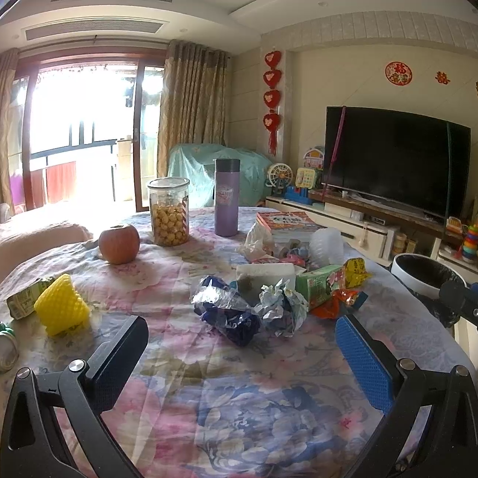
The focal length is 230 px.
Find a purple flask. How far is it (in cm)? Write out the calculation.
Pixel: (226, 196)
Edge pixels: (214, 197), (238, 197)
Span in pixels = 238 − 214 = 24 px
Physical span ≈ 6.3 cm
Distance from the camera = focal length × physical span ÷ span in pixels = 230 × 6.3 ÷ 24 = 60.4 cm
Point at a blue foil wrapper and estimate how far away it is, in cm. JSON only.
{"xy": [228, 316], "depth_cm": 26.0}
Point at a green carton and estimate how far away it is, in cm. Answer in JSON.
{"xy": [318, 285], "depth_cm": 33.8}
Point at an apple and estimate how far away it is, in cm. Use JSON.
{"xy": [119, 243], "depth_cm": 43.8}
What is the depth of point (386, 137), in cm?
123.0
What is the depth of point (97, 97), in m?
2.006
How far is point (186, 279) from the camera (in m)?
0.415
